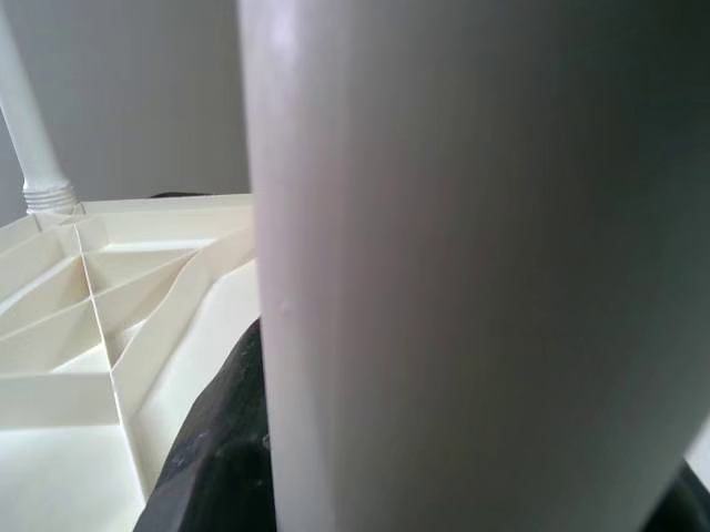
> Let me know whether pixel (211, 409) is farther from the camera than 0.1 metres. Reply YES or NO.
NO
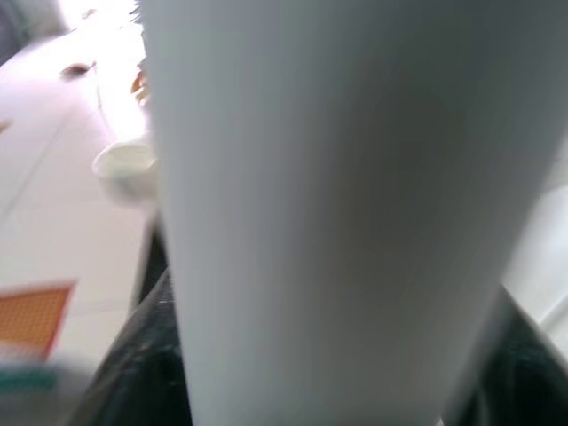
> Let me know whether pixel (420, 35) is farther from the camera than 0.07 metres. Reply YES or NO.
NO
